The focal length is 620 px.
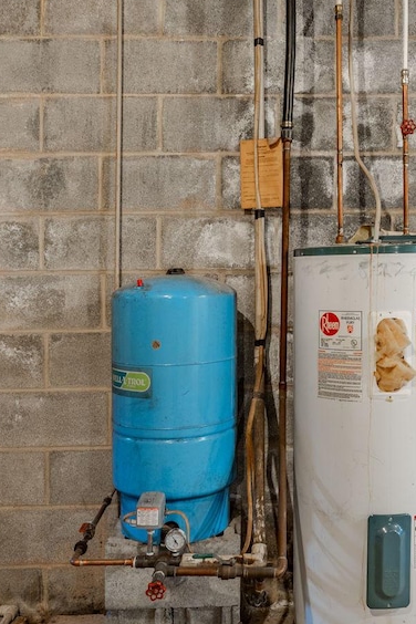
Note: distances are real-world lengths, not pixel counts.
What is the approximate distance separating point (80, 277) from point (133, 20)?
2.94ft

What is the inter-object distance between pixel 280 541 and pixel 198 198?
113 centimetres

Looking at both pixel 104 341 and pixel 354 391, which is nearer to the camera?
pixel 354 391

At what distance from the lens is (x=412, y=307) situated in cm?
164

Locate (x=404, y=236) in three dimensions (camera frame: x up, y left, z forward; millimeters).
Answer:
(217, -559, 1757)

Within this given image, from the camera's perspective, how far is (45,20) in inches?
81.1

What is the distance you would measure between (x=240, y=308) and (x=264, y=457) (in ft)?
1.73

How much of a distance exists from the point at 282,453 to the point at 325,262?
0.63m

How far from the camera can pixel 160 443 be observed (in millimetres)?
1763

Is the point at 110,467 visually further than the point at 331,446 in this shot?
Yes

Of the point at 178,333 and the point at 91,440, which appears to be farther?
the point at 91,440

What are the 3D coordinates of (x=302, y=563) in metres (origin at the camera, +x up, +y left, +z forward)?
(-0.73, -0.28, 1.84)

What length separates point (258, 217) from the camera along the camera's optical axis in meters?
2.06

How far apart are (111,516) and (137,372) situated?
67 centimetres

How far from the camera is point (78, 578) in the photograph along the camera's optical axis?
2165 millimetres

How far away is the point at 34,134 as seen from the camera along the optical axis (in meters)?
2.08

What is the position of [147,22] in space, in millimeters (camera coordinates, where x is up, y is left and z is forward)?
(991, 206, 2070)

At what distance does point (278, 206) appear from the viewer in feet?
6.86

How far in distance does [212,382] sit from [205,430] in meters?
0.14

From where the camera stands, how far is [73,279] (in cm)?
211

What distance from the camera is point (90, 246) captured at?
2.10 metres
